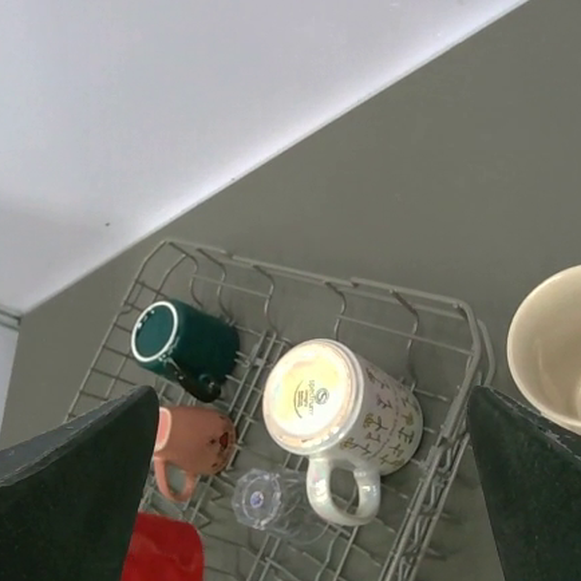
### Does the salmon mug located at (193, 449) appear somewhere other than left of the photo's centre?
no

### Judging by the camera image, is 'the gripper is not to the left of the dark teal mug located at (185, 342)' false or true?
true

